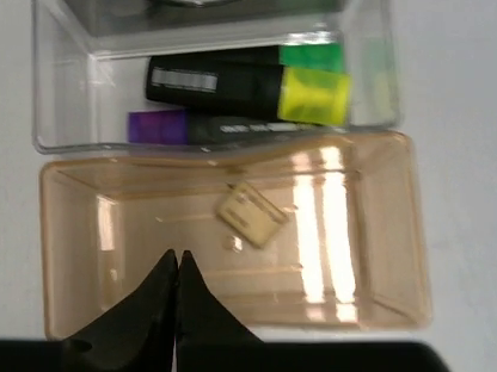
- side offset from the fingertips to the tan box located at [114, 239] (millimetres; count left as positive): 42
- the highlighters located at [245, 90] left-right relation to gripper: right
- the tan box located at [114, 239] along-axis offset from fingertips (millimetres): 74
